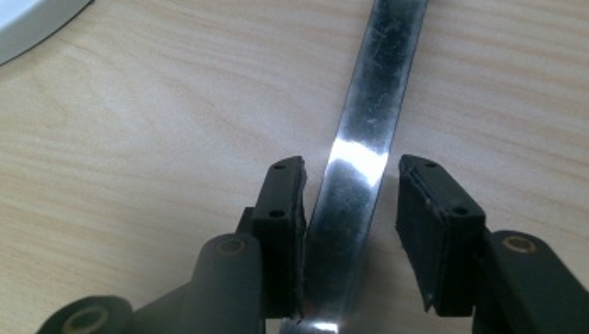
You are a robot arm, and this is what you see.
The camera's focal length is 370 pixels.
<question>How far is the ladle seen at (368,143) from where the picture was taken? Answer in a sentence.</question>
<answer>The camera's distance to the ladle seen at (368,143) comes out to 9.5 cm.</answer>
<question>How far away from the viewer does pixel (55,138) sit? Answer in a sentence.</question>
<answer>The camera sees pixel (55,138) at a depth of 13.5 cm.</answer>
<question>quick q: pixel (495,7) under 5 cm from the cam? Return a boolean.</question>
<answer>false</answer>
